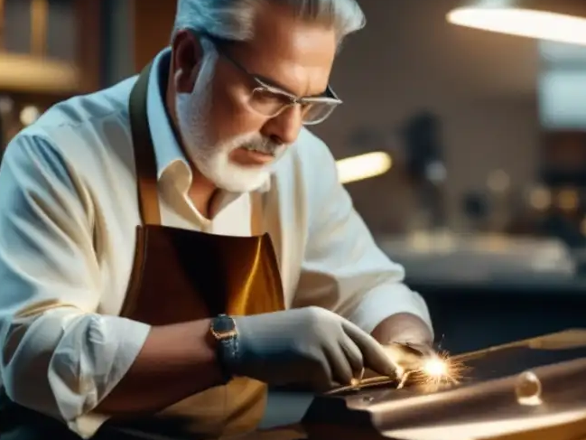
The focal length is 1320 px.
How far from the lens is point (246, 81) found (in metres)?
2.18

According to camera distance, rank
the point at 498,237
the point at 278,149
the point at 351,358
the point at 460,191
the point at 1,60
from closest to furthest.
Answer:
the point at 351,358 < the point at 278,149 < the point at 1,60 < the point at 498,237 < the point at 460,191

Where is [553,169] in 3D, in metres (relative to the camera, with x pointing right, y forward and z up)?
(2.02, 10.25, 0.39)

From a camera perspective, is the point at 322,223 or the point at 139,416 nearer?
the point at 139,416

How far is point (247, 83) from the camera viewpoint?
218 centimetres

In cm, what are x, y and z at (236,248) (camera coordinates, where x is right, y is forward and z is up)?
(-10, 238, -5)

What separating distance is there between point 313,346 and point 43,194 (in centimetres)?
57

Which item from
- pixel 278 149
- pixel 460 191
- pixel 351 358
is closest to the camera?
pixel 351 358

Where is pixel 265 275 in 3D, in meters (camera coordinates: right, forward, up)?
(-0.05, 2.44, -0.10)

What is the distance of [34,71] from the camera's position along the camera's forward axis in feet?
15.3

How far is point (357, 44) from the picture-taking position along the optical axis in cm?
1007

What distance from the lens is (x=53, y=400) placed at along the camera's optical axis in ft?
6.57

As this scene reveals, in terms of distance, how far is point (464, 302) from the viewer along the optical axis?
443cm

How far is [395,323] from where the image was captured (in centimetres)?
247

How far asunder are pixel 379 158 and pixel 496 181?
704 cm

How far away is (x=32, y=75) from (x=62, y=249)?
2656mm

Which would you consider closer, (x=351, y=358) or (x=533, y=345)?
(x=351, y=358)

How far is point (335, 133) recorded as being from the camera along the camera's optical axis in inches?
398

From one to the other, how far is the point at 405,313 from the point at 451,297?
194 cm

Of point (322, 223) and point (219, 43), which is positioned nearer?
point (219, 43)

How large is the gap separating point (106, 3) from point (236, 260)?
3.02 metres

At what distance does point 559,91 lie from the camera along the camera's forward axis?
10862mm

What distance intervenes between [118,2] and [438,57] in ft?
16.8
